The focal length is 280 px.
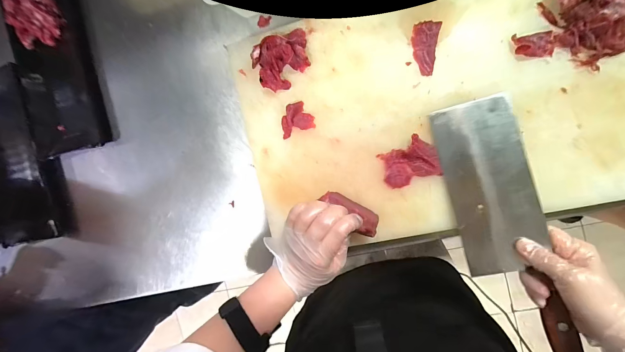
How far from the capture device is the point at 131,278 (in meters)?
0.478

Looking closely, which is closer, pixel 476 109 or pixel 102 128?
pixel 476 109

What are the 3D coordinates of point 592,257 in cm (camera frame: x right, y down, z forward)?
(28.6, 8.4, 28.4)

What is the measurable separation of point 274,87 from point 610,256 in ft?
4.391

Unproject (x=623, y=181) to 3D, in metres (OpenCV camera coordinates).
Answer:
(0.348, 0.006, 0.310)

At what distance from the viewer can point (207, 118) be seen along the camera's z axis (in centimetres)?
43.9

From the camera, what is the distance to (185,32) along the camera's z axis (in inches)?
16.90

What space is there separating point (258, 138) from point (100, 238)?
13.98 inches

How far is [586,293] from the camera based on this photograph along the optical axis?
26.9cm

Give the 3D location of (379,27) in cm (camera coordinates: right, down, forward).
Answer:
(8.2, -18.1, 33.9)

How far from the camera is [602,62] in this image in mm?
302

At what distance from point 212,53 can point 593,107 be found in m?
0.492

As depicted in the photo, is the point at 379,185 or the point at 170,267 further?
the point at 170,267

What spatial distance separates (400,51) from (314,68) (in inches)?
4.18

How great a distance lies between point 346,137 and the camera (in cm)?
35.8

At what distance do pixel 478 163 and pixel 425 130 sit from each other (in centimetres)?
7.2

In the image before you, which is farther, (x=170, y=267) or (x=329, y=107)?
(x=170, y=267)

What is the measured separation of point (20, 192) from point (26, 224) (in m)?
0.060

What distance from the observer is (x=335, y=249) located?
0.987ft

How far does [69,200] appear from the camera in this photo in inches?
19.10

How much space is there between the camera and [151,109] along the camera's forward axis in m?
0.440
